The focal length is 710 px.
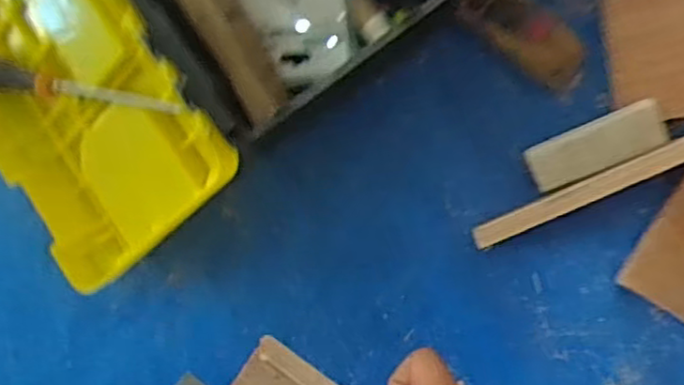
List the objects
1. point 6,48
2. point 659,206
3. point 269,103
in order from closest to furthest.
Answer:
point 269,103
point 659,206
point 6,48

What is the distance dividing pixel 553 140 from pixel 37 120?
0.466 meters

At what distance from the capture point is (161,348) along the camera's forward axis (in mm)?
665

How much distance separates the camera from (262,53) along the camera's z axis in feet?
1.878

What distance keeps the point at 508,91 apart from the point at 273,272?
0.264 meters

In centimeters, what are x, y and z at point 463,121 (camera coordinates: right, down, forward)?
(10.7, -6.2, 62.8)

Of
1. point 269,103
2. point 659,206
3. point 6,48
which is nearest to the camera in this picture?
point 269,103

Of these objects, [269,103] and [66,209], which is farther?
[66,209]

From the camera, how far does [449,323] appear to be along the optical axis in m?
0.630

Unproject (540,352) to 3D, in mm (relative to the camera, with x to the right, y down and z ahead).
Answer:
(171, 138, 614)

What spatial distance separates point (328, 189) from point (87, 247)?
0.231 m

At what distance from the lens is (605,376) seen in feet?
1.993

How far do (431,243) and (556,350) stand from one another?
5.50 inches

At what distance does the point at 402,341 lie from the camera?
63.0 cm

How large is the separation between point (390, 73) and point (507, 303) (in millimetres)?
225

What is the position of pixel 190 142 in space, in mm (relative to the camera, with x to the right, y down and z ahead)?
(-125, -41, 578)

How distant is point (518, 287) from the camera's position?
62.0 centimetres

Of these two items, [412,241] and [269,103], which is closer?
[269,103]

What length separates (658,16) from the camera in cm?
60.2

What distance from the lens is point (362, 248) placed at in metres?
0.640

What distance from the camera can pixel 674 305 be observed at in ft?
1.947

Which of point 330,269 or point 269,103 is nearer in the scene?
point 269,103

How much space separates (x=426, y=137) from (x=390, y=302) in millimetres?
151
